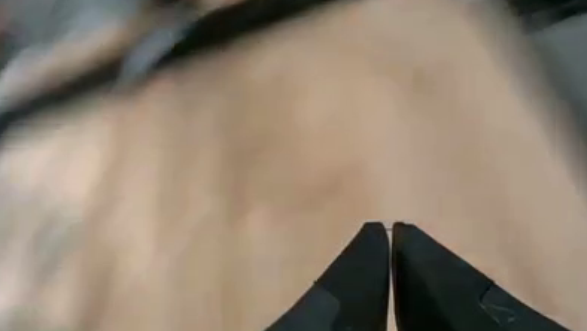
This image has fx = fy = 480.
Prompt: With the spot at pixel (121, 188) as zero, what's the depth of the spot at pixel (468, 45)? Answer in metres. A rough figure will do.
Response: -0.09

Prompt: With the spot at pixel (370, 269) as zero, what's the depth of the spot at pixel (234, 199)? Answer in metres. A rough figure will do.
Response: 0.43

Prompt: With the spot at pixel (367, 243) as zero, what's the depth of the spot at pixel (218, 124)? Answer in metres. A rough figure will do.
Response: 0.49

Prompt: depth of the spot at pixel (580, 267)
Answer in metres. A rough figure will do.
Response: 0.34

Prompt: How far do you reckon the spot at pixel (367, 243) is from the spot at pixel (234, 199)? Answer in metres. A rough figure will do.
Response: 0.43

